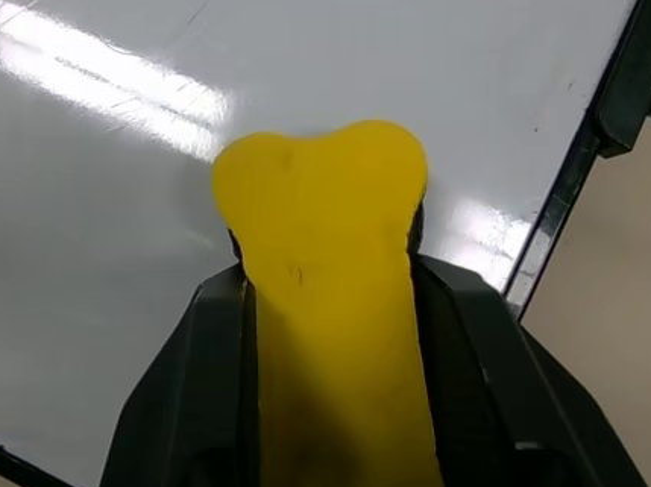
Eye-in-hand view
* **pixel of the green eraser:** not visible
* **the spot at pixel x=334, y=243 distance from viewpoint:** 9.1 cm
* **eraser pixel:** x=330, y=246
